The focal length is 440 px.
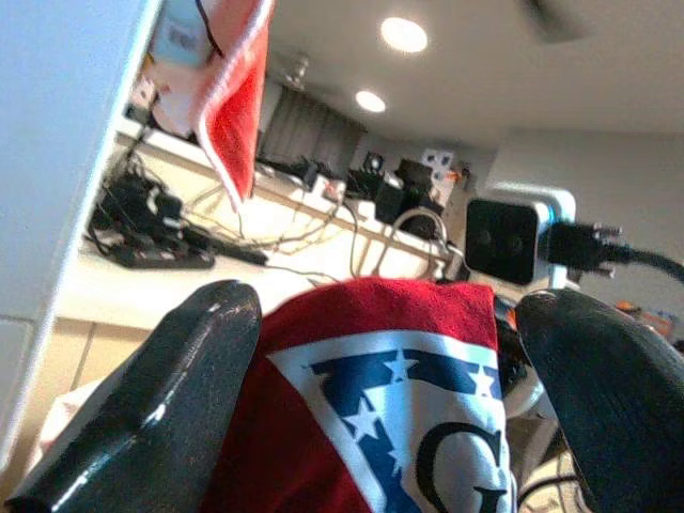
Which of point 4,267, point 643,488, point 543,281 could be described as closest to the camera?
point 643,488

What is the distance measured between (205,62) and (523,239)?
1.245 feet

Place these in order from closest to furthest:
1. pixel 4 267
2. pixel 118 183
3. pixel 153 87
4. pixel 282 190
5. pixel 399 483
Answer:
1. pixel 399 483
2. pixel 4 267
3. pixel 153 87
4. pixel 118 183
5. pixel 282 190

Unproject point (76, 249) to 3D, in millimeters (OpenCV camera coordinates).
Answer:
(-200, -7, 318)

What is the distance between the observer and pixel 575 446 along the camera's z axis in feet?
0.263

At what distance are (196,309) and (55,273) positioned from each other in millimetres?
295

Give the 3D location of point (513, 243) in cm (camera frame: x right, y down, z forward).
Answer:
(8.1, -0.8, 21.1)

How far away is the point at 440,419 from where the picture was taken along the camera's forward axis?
11.7cm

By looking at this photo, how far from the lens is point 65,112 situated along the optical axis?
287 millimetres

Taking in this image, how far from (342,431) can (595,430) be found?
58 millimetres

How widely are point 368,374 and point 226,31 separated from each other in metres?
0.420

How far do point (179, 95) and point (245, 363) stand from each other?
44.6 centimetres

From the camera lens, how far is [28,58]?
0.268 meters

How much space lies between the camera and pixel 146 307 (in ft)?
1.935

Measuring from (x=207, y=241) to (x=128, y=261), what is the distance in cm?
18.8

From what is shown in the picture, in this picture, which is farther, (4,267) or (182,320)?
(4,267)

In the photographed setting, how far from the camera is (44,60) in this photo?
0.273 meters

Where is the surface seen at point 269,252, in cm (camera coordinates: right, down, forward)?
(-19.8, -1.5, 112.5)

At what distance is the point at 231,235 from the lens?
105.7 cm

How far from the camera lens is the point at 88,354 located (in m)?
0.567

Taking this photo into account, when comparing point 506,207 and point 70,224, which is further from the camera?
point 70,224

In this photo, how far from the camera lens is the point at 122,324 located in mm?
576

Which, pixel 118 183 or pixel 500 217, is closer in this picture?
pixel 500 217
